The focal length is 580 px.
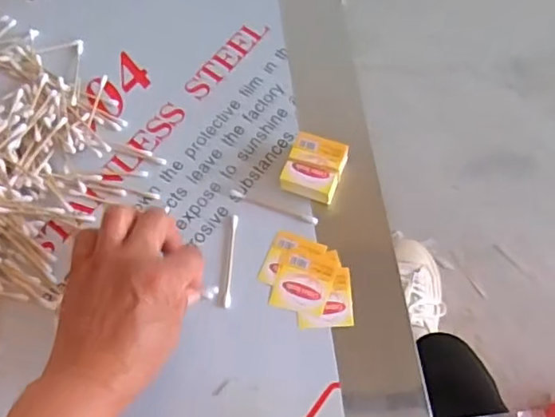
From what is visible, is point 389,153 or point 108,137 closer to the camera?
point 108,137

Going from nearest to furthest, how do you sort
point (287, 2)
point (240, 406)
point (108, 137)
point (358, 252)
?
point (240, 406), point (358, 252), point (108, 137), point (287, 2)

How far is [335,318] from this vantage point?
0.414 m

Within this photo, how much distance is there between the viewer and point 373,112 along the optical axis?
1052 mm

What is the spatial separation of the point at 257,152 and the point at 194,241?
0.090 meters

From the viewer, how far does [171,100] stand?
19.61 inches

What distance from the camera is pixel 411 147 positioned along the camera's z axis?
1025 mm

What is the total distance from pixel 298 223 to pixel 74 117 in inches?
8.14

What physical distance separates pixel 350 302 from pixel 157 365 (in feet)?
0.474

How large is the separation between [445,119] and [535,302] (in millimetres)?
353

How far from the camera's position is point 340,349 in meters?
0.407

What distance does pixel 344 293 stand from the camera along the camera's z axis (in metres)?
0.421

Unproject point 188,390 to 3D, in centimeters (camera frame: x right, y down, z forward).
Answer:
(-6.1, 12.4, 39.8)

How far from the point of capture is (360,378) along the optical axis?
1.305 ft

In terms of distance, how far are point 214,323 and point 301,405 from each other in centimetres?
8.3

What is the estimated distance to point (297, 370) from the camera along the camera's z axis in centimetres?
40.2

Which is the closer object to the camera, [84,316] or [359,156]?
[84,316]

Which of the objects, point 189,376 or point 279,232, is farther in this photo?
point 279,232

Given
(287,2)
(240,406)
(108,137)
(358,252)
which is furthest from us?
(287,2)

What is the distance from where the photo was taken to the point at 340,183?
45.9 cm

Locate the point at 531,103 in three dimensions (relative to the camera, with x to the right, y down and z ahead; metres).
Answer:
(0.445, -0.184, 1.021)

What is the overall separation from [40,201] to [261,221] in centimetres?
17.5

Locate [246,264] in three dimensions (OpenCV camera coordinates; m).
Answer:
(-0.023, 0.041, 0.433)
